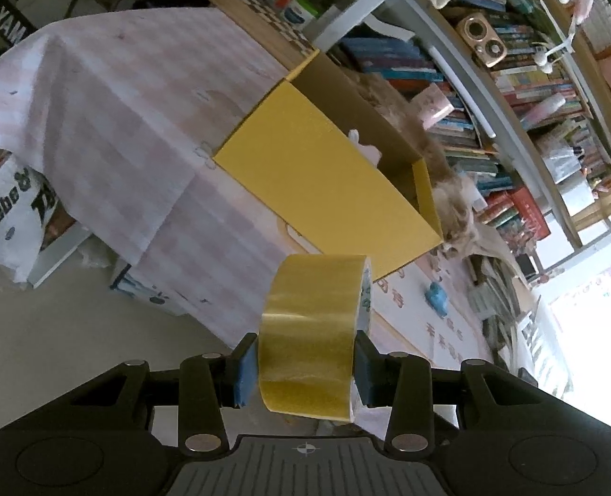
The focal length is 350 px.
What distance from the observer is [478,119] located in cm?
83.0

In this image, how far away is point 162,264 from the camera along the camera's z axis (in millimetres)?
414

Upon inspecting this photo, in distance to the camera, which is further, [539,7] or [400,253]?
[539,7]

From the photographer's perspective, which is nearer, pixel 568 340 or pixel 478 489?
pixel 478 489

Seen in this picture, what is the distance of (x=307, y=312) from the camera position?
5.25 inches

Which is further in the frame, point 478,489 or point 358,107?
point 358,107

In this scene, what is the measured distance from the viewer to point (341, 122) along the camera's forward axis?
1.643 ft

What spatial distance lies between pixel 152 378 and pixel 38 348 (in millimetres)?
918

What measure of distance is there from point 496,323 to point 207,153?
75.6 cm

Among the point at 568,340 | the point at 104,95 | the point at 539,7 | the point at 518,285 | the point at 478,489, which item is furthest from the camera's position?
the point at 568,340

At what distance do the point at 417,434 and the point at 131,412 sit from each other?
61 mm

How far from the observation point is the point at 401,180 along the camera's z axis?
519 mm

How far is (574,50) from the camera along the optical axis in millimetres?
550

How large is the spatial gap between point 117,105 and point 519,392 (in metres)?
0.381

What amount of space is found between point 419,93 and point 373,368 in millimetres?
837

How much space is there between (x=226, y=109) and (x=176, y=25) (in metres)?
0.200

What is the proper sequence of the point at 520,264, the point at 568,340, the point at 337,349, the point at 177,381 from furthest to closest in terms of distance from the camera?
the point at 568,340 → the point at 520,264 → the point at 337,349 → the point at 177,381

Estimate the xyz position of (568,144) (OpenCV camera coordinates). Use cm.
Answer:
(69.1, -27.8, 70.9)

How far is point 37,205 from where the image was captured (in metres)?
0.698

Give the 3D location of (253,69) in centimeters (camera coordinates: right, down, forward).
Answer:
(-8.8, -30.3, 53.9)

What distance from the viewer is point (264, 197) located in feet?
1.199

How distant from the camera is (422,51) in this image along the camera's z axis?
2.534 feet

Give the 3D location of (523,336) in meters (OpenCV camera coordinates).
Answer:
(0.560, 0.226, 0.759)
